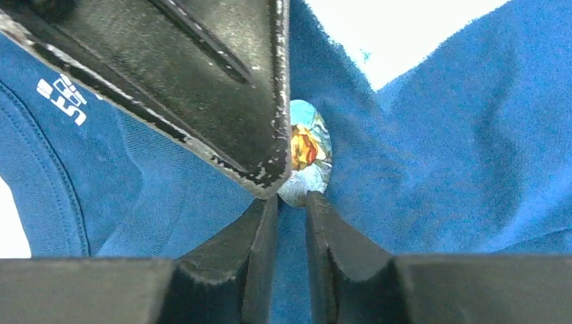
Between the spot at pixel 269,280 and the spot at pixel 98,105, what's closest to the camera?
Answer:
The spot at pixel 269,280
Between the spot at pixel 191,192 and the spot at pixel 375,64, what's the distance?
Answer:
Around 9.7 cm
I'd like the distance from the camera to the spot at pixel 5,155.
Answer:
Around 16.0 cm
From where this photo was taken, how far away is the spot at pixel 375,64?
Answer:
Around 15.7 cm
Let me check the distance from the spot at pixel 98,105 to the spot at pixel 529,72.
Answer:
Around 18.8 cm
